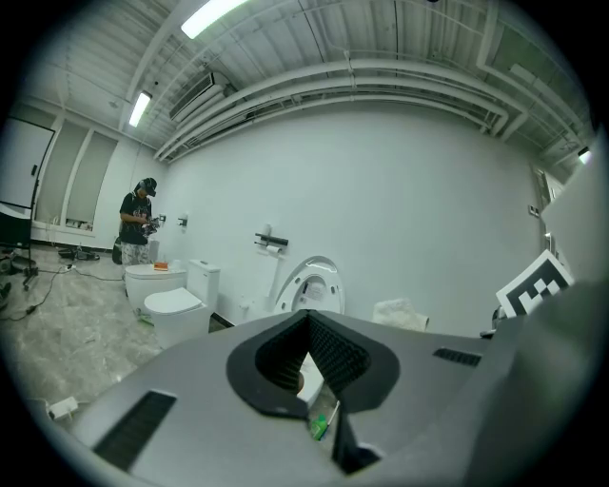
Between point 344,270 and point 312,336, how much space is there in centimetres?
96.1

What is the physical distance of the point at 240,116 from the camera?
146.9cm

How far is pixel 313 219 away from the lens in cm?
113.1

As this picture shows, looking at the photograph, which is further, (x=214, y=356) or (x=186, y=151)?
(x=186, y=151)

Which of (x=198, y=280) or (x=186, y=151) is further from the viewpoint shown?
(x=186, y=151)

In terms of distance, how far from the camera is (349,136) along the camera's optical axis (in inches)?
43.36

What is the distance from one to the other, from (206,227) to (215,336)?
198.9 cm

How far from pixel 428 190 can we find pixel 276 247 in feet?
4.156

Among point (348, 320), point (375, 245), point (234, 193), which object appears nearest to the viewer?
point (348, 320)

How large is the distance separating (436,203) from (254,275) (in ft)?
5.317

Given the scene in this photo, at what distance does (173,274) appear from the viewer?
1222mm

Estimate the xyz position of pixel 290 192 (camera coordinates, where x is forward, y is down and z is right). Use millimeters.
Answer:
(1234, -449, -127)

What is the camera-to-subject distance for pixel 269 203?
1.298 m

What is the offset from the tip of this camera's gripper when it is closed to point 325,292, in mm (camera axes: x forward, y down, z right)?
(760, 260, 124)

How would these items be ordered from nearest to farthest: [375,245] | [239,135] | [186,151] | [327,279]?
[327,279]
[375,245]
[239,135]
[186,151]

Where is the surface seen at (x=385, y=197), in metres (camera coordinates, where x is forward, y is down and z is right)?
(0.960, -0.339, 0.602)

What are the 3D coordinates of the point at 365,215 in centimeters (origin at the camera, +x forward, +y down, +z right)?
(99.8, -20.2, 44.8)

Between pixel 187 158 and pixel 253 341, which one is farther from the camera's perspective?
pixel 187 158

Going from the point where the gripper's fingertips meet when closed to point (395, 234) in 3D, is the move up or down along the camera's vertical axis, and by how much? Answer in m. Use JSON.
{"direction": "up", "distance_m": 0.112}

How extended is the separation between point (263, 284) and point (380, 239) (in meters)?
1.029

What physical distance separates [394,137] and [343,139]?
0.461 metres

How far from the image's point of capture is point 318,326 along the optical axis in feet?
0.299

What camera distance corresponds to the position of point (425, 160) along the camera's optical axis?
86.2 cm

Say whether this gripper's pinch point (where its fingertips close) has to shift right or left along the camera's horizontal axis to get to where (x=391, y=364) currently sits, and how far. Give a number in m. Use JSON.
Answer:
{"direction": "right", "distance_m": 0.028}

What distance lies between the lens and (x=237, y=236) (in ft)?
4.582

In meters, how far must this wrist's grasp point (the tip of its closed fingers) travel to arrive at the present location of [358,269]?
0.950

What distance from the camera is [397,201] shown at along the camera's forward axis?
929mm
